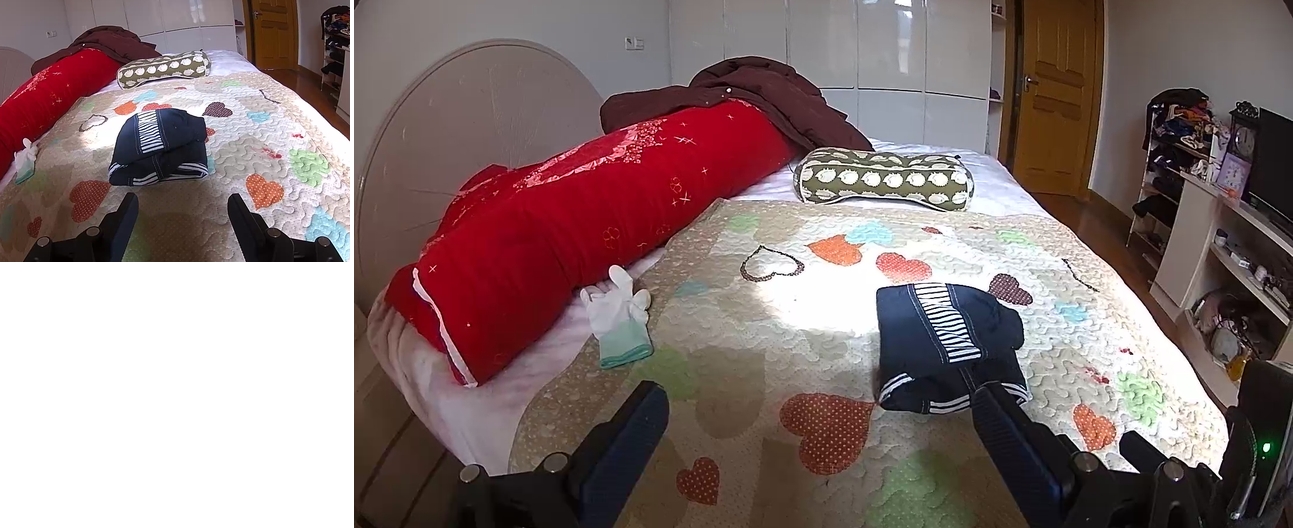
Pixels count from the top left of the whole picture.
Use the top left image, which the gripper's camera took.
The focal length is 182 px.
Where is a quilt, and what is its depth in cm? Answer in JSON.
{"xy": [289, 211], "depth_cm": 19.9}
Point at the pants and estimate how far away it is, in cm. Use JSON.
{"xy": [159, 145], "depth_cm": 27.3}
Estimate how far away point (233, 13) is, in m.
1.681
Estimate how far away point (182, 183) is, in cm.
27.3
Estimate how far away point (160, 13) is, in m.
1.686
